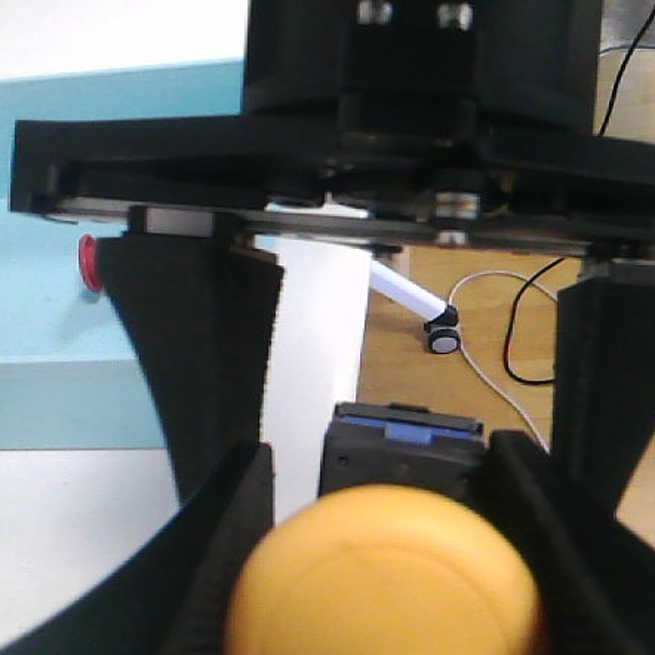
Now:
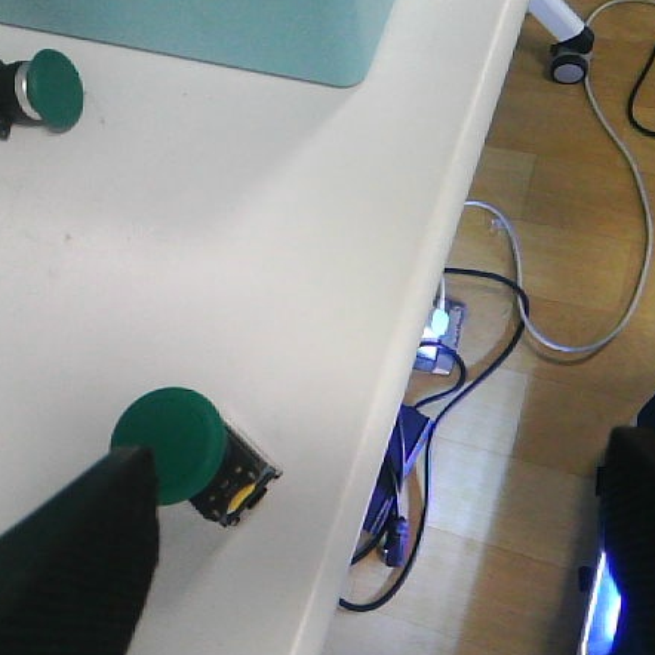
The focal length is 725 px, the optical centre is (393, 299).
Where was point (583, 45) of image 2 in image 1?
[450, 319]
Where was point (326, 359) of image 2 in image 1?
out of view
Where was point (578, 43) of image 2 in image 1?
[446, 319]
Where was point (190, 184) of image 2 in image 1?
[75, 573]
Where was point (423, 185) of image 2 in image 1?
hidden
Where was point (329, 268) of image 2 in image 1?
hidden
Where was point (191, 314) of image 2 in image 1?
out of view
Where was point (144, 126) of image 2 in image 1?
[27, 524]
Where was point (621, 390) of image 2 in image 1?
hidden
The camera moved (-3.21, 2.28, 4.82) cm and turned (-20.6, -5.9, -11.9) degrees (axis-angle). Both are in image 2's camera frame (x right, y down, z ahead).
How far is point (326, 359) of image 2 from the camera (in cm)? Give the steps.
Match in image 1: out of view, so can't triangulate
Depth ≈ 31.9 cm
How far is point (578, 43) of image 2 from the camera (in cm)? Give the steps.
Match in image 1: (446, 319)
Lens distortion: small
With the camera's turn undone = (446, 319) rotated by (20.6, 5.9, 11.9) degrees = (550, 69)
Parallax in x = 550 - 578 = -28 px
Pixels from centre = 550 - 393 = 157 px
Depth = (focal length · move right - pixels from centre · move ahead) / parallax = (725 · (-3.21) - 157 · 4.82) / (-28) = (-2327.25 - 756.74) / (-28) = -3083.99 / (-28) = 110.1 cm
